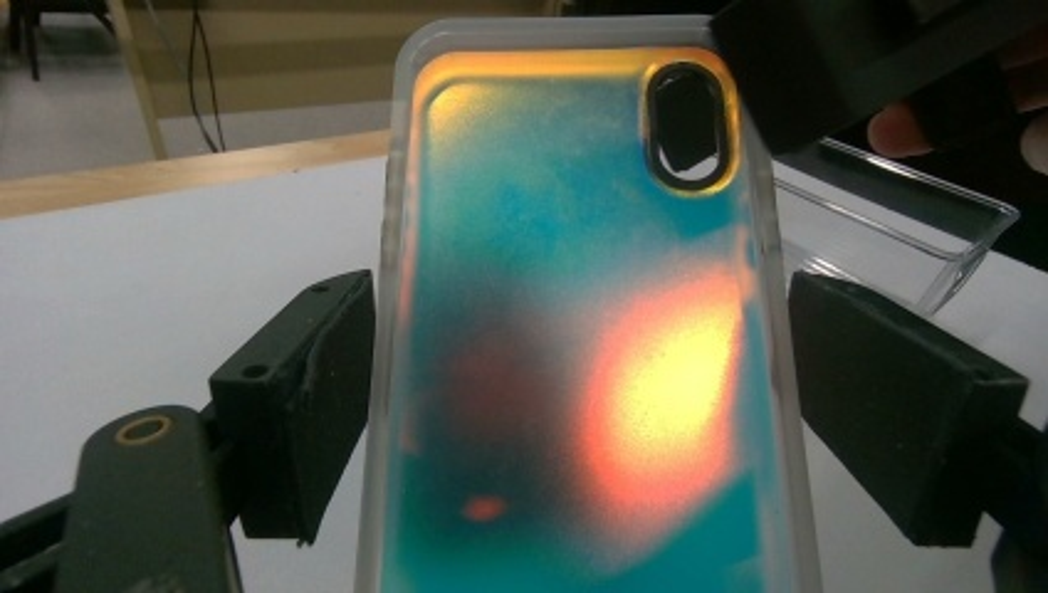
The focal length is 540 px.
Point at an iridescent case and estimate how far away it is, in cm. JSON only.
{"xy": [587, 463], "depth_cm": 8.2}
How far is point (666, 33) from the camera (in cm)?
9.5
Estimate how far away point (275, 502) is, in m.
0.07
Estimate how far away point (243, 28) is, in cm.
118.0
